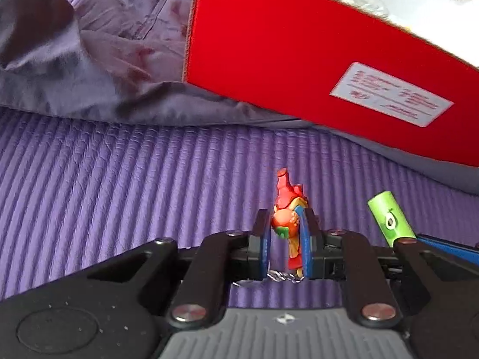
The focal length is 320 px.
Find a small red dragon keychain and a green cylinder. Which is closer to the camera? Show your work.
Small red dragon keychain: pixel (288, 219), depth ≈ 14.3 cm
Green cylinder: pixel (389, 219), depth ≈ 18.0 cm
Compare the depths: 14.3 < 18.0
Closer: small red dragon keychain
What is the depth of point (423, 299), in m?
0.065
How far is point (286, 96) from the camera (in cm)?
22.4
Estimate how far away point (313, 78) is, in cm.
20.5
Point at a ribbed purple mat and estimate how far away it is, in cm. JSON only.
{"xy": [93, 180], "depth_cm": 17.5}
